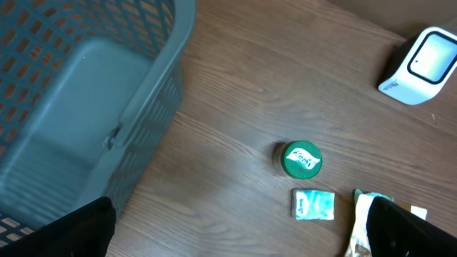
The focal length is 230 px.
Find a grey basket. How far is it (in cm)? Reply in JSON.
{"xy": [91, 51], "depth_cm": 45.3}
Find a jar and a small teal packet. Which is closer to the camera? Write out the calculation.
Jar: pixel (297, 155), depth ≈ 38.8 cm
Small teal packet: pixel (313, 202), depth ≈ 43.6 cm
Comparison: 38.8 < 43.6
Closer to the camera: jar
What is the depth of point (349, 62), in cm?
50.4
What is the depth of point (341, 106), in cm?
49.1
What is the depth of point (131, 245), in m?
0.440
